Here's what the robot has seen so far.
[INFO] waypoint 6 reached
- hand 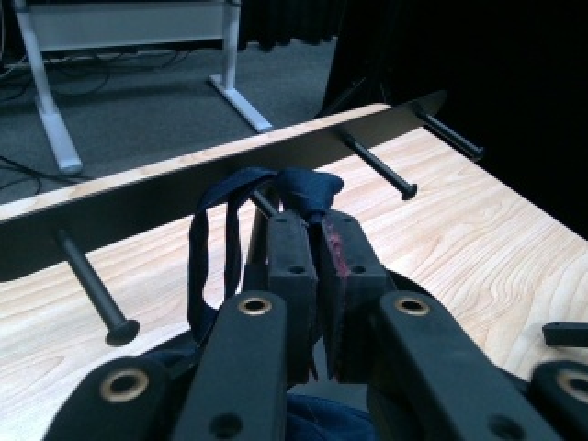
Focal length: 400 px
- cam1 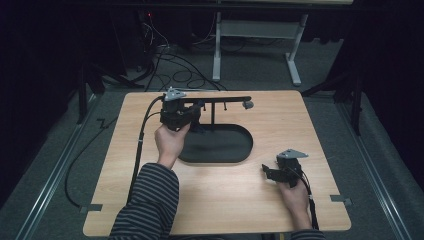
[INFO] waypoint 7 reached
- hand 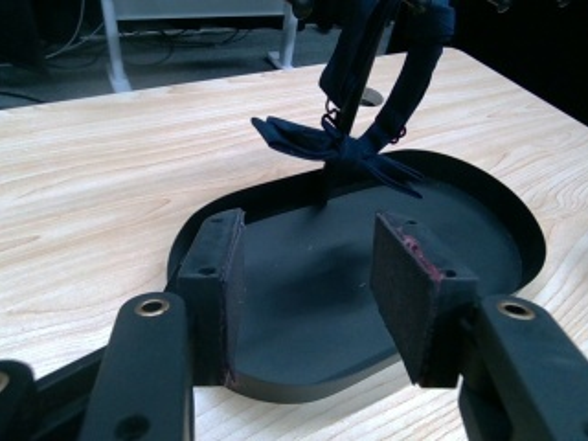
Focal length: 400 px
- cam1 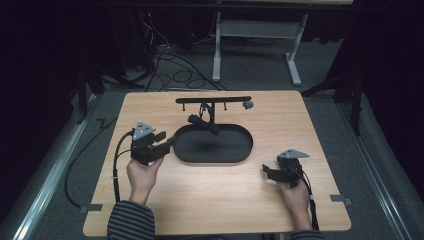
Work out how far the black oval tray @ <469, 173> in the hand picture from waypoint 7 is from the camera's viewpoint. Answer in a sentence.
The z-distance from the camera to the black oval tray @ <469, 173> in the hand picture from waypoint 7 is 14.7 inches.
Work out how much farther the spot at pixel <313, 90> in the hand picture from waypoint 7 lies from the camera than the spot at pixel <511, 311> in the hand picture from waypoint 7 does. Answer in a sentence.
Subtracting the depth of the spot at pixel <511, 311> in the hand picture from waypoint 7 from that of the spot at pixel <313, 90> in the hand picture from waypoint 7 gives 16.3 inches.
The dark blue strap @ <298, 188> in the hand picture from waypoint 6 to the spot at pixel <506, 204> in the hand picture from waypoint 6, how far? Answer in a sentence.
The spot at pixel <506, 204> in the hand picture from waypoint 6 lies at a distance from the dark blue strap @ <298, 188> in the hand picture from waypoint 6 of about 17.8 inches.
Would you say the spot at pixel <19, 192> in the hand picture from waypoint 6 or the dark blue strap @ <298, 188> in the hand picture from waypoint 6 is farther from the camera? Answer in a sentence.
Depth comparison of the spot at pixel <19, 192> in the hand picture from waypoint 6 and the dark blue strap @ <298, 188> in the hand picture from waypoint 6: the farther is the spot at pixel <19, 192> in the hand picture from waypoint 6.
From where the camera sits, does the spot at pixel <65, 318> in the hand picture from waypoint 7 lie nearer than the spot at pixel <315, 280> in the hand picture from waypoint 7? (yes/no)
Yes
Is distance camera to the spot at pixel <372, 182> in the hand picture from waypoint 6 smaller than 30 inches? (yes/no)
Yes
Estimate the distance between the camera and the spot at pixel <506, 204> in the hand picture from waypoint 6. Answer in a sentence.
The spot at pixel <506, 204> in the hand picture from waypoint 6 appears at a camera distance of 19.6 inches.
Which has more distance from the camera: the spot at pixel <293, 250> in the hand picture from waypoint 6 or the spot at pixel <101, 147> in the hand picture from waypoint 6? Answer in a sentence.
Between the spot at pixel <101, 147> in the hand picture from waypoint 6 and the spot at pixel <293, 250> in the hand picture from waypoint 6, the greater distance from the camera belongs to the spot at pixel <101, 147> in the hand picture from waypoint 6.
